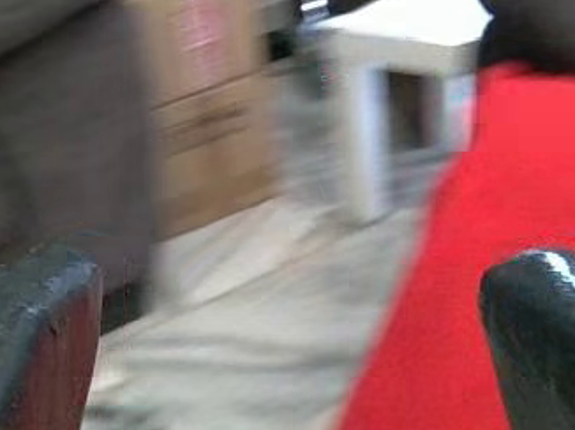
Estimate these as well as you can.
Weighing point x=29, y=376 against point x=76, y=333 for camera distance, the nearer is point x=29, y=376.
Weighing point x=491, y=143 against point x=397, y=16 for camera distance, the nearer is point x=491, y=143.
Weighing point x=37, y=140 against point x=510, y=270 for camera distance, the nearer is point x=510, y=270.
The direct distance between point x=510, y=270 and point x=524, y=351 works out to 0.012 metres.
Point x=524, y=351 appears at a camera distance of 0.090 metres.
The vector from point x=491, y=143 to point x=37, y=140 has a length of 0.565 metres.
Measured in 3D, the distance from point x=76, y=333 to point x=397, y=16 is 1.008 metres.
